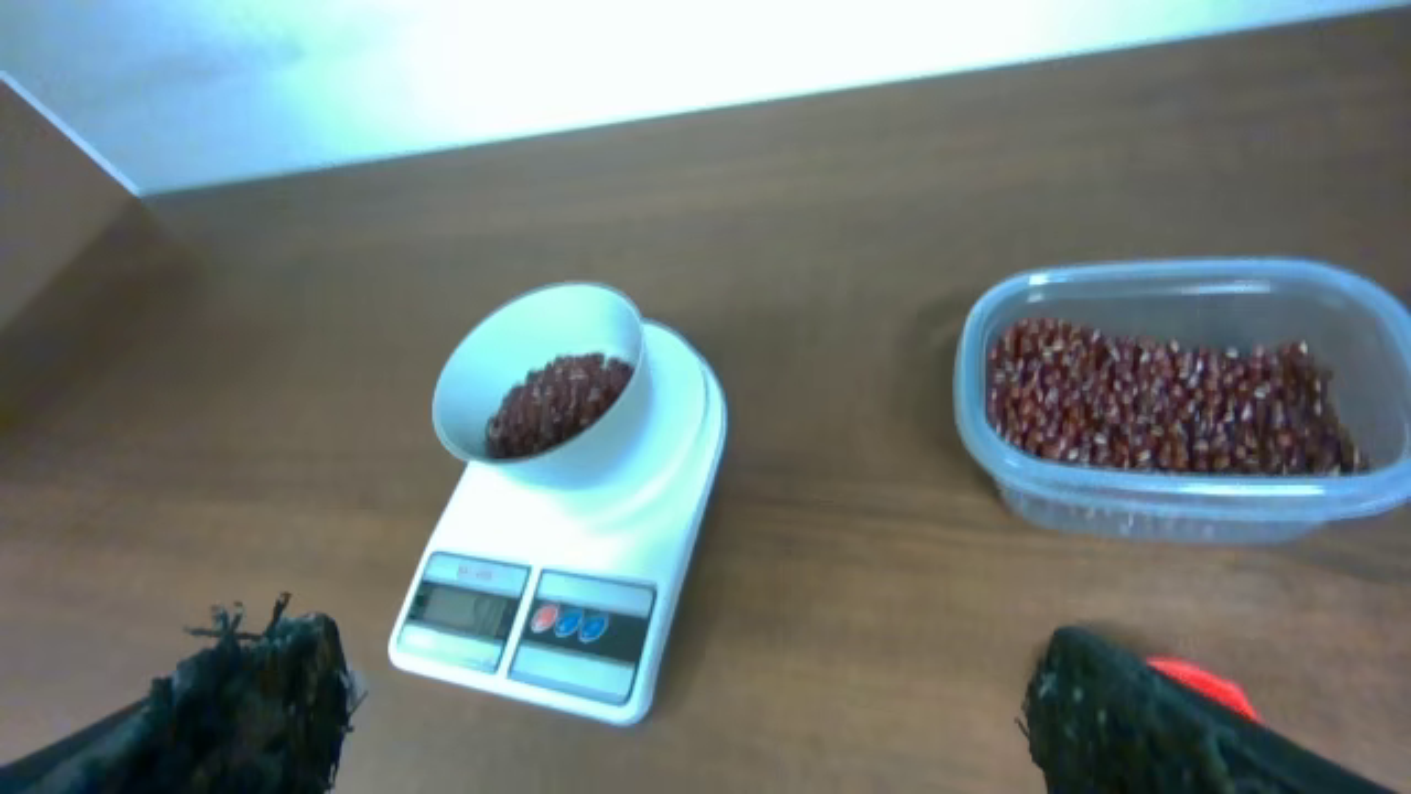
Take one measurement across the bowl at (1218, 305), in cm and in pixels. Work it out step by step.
Physical span ≈ 11.9 cm
Opposite edges: (1182, 261), (1182, 539)
Apparent span = 539 - 261 = 278 px
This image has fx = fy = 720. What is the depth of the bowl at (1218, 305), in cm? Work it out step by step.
Depth = focal length * physical span / apparent span = 720 * 11.9 / 278 = 30.8 cm
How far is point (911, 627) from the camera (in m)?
0.325
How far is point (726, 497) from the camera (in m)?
0.395
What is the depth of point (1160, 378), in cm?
31.7
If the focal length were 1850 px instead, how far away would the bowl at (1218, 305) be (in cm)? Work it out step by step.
Depth = focal length * physical span / apparent span = 1850 * 11.9 / 278 = 79.2 cm
